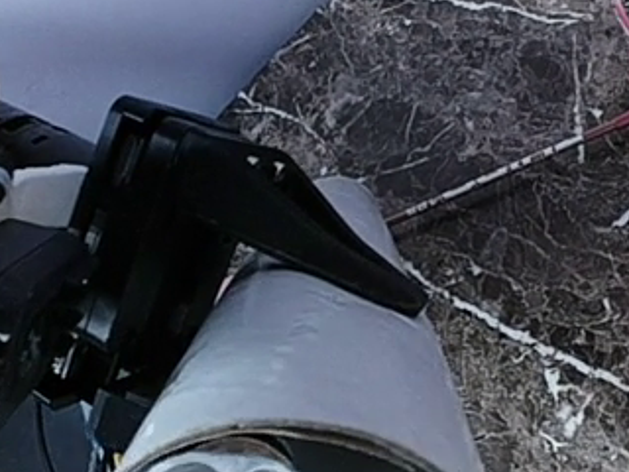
Depth-wise, pixel column 26, row 451 or pixel column 329, row 398: which comes first? Pixel column 329, row 398.
From the camera's point of view, which is nearer: pixel column 42, row 211 or pixel column 541, row 71? Pixel column 42, row 211.
Need to know if pixel column 71, row 264 is further from the camera than pixel column 75, row 54. Return a boolean. False
Judging from the image, how far is pixel column 181, row 126 from pixel column 541, row 71? 371 mm.
distance from camera to pixel column 181, row 126? 182 mm.
